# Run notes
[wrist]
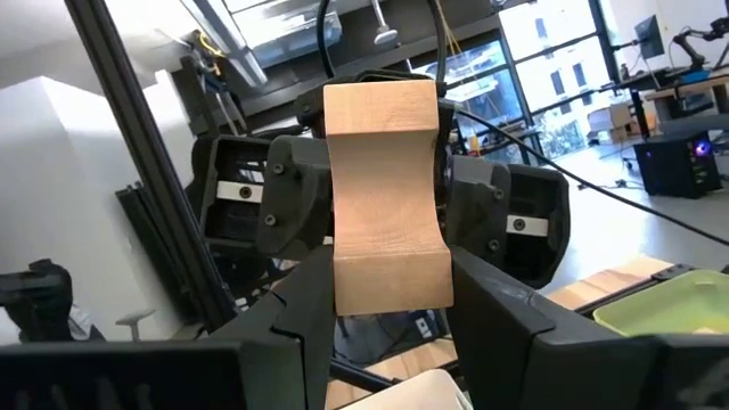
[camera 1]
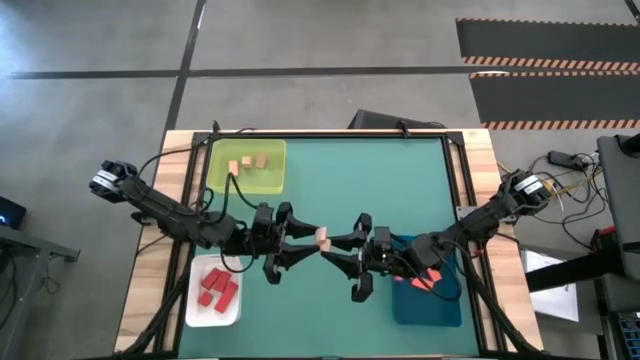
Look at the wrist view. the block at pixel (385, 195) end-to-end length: 6.1 cm
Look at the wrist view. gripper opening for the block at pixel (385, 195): 2.9 cm
